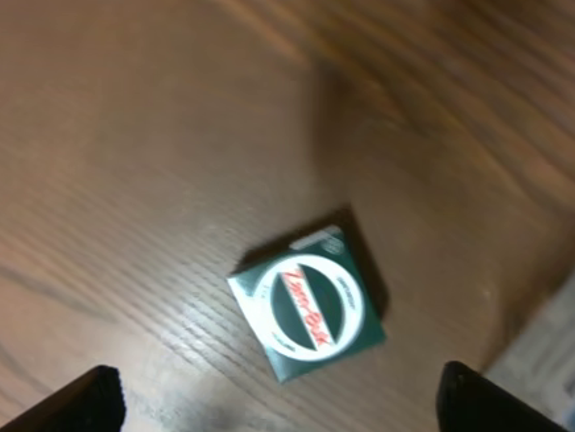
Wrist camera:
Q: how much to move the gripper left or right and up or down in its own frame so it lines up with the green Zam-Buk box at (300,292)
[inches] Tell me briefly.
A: Go 0.6 inches right and 2.0 inches down.
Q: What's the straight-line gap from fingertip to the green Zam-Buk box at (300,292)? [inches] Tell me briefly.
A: I'd put it at 4.9 inches.
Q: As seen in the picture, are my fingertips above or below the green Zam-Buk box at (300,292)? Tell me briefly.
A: The fingertips appear below the green Zam-Buk box at (300,292) in the picture.
